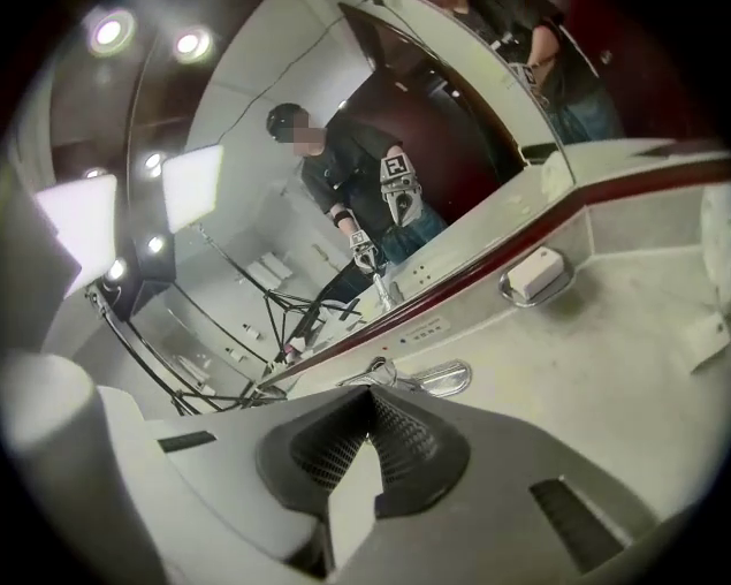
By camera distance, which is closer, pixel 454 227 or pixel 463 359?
pixel 463 359

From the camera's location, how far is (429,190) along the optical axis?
3.913 ft

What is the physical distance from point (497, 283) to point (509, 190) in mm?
584

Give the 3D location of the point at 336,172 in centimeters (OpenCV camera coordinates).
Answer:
(-14.7, -60.8, 77.2)

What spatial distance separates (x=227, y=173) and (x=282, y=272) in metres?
1.077

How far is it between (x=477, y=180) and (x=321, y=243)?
1574mm

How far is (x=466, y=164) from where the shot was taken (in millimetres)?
1042

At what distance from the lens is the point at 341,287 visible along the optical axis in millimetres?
2075

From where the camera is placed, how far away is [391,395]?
90 millimetres

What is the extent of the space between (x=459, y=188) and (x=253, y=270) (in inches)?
77.06

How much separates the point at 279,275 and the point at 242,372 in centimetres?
98.3

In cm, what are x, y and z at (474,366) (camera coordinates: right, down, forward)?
(19.0, 12.9, 25.7)

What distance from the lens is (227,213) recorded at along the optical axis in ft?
4.631

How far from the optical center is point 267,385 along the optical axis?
31.19 inches

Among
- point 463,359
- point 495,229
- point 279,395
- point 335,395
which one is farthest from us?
point 279,395

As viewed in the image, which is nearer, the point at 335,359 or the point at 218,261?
the point at 335,359

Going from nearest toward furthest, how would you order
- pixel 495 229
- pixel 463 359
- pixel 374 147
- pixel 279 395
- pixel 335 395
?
pixel 335 395, pixel 463 359, pixel 495 229, pixel 374 147, pixel 279 395

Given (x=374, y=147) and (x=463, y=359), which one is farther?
(x=374, y=147)

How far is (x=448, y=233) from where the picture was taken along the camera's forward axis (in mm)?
721

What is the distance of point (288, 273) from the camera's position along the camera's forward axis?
1.784m

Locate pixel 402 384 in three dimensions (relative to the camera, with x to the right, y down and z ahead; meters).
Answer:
(0.068, 0.170, 0.295)

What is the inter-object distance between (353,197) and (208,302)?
1.381 metres

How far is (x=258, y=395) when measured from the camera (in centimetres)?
70.6
